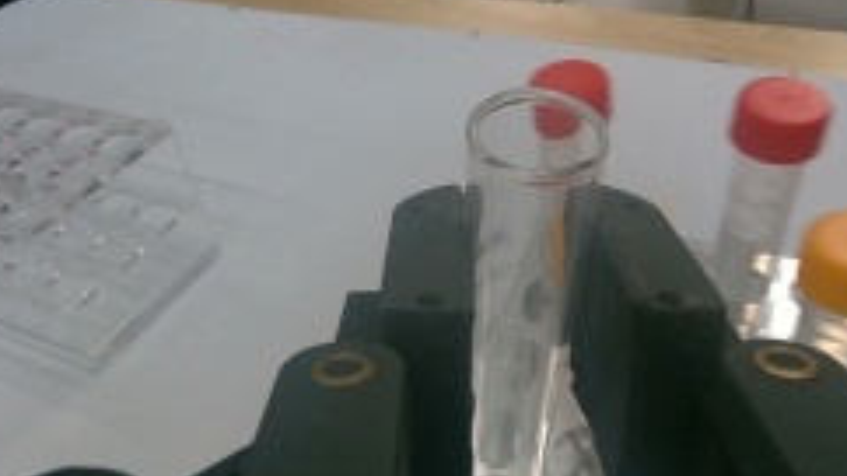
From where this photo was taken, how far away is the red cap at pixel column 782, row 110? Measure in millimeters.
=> 170 millimeters
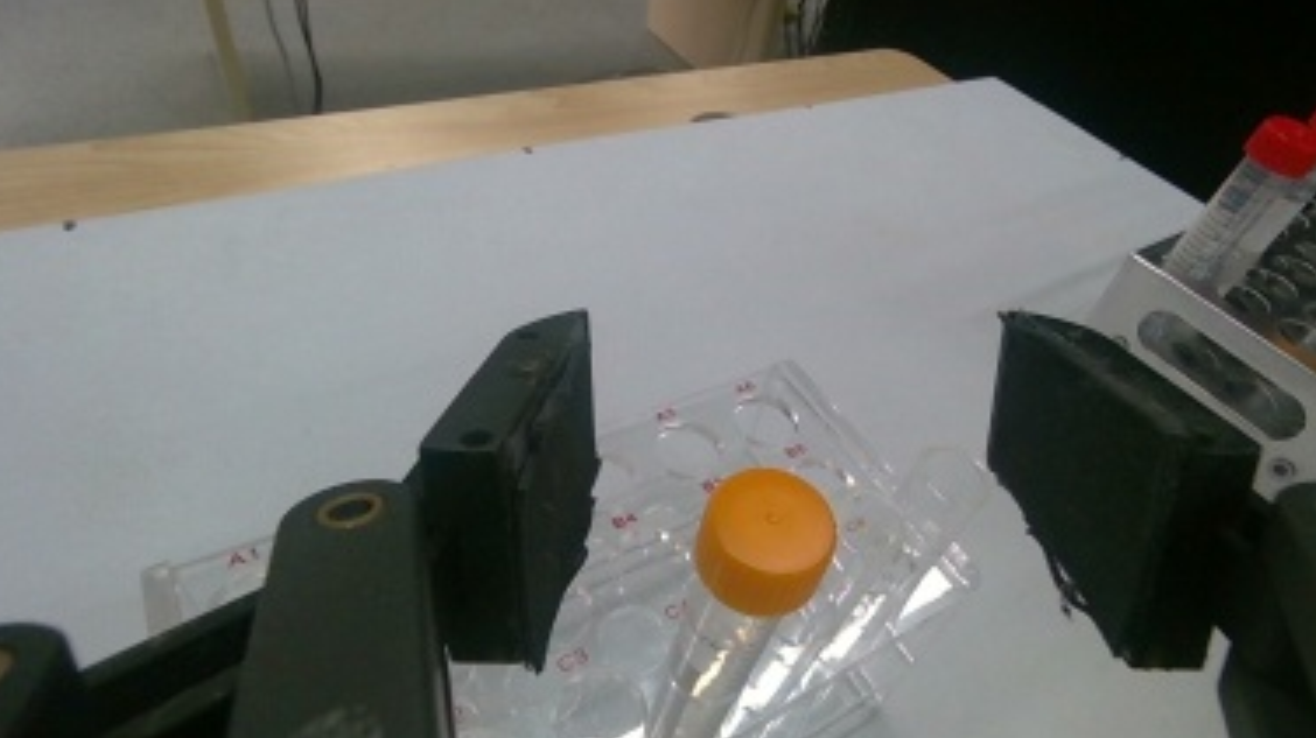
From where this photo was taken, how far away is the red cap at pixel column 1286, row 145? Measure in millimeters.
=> 248 millimeters
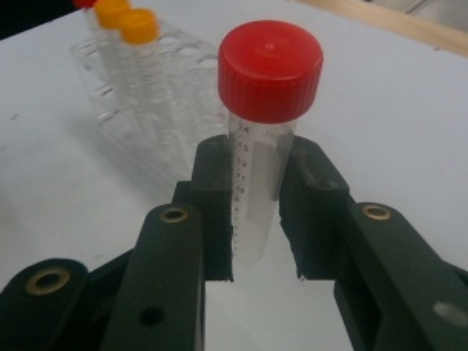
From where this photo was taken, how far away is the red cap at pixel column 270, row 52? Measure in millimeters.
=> 62 millimeters
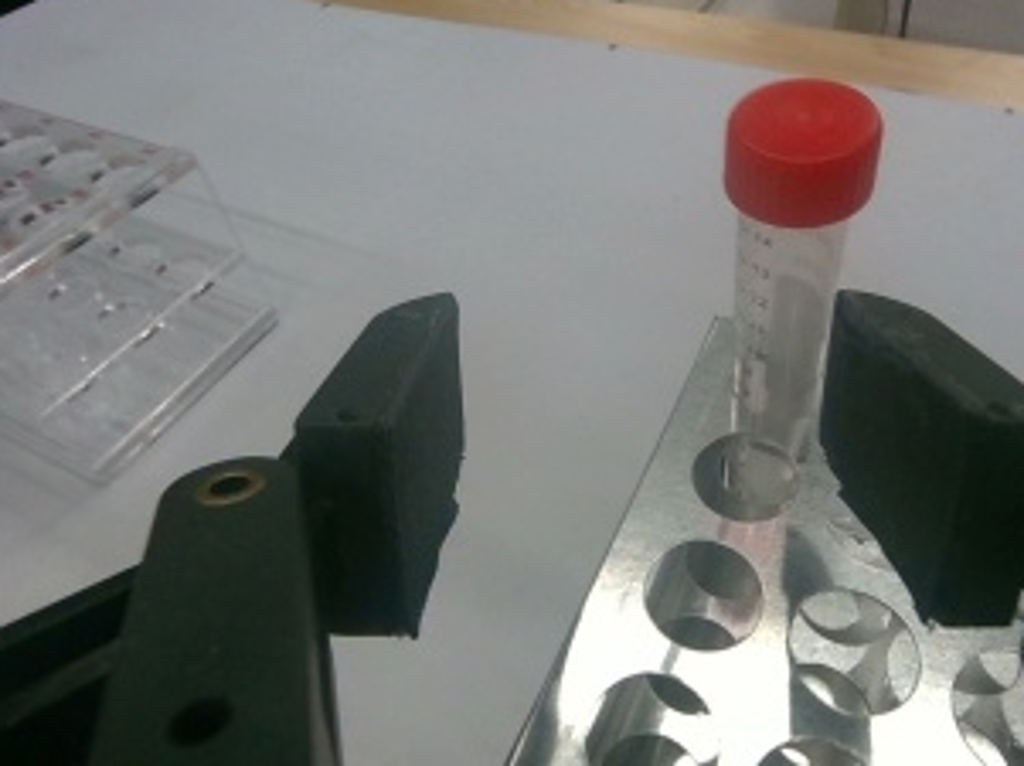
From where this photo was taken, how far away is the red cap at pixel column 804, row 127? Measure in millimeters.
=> 98 millimeters
